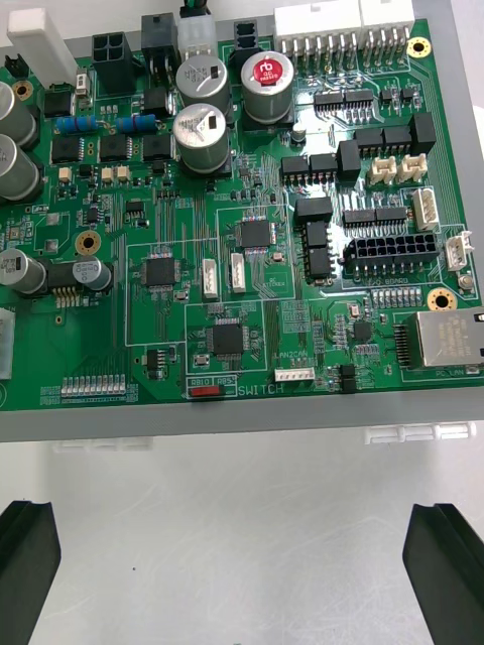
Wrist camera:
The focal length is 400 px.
From the camera's point of view, is the board at (231, 221) more than 7 centimeters away? Answer in JSON. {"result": true}
From the camera's point of view, is the spot at pixel (344, 553) more than 10 centimeters away? Answer in JSON. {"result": true}
From the camera's point of view, is the spot at pixel (176, 617) more than 10 centimeters away? Answer in JSON. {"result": true}
From the camera's point of view, is the spot at pixel (407, 560) more than 24 centimeters away? Answer in JSON. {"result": false}
From the camera's point of view, is the spot at pixel (131, 628) more than 47 centimeters away? Answer in JSON. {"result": false}
